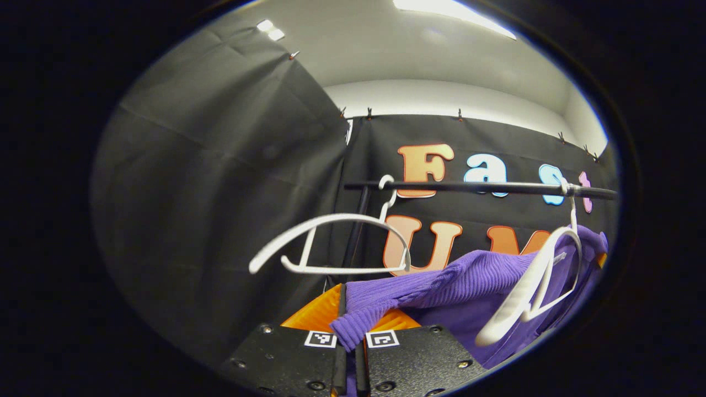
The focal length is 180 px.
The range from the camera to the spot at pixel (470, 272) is 119 millimeters.
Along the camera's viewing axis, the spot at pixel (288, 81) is 546 millimeters out.
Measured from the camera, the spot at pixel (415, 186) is 277 millimeters away.
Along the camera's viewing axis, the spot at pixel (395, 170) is 814 millimeters out.
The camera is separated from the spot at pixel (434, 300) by 114 millimeters.
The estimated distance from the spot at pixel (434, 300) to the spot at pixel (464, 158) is 788 millimeters.
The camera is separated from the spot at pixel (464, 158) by 676 millimeters.
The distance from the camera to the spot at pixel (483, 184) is 201 millimeters.
